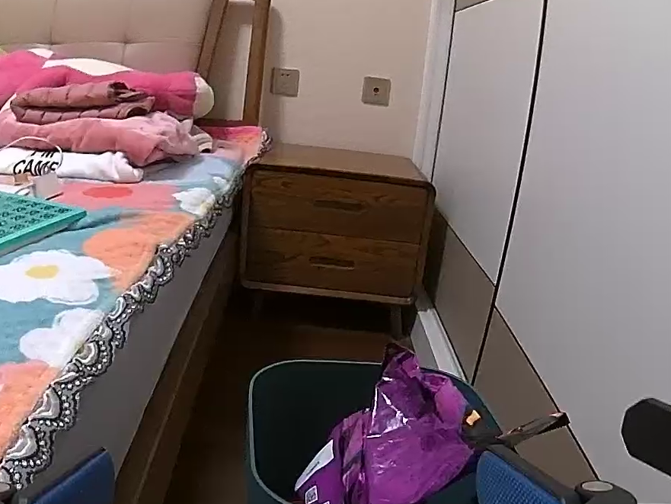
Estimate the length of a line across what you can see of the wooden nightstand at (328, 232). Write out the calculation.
Physical span ~ 47.9 cm
Endpoints: (241, 220), (428, 247)
Span in the image = sqrt((428 - 241)**2 + (247 - 220)**2) = 189 px
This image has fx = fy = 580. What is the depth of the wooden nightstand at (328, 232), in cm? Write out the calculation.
Depth = focal length * physical span / span in the image = 580 * 47.9 / 189 = 147.0 cm
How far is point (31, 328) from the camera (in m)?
0.502
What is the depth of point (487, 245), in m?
1.073
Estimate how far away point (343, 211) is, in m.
1.410
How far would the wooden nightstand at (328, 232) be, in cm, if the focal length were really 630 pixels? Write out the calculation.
Depth = focal length * physical span / span in the image = 630 * 47.9 / 189 = 159.7 cm
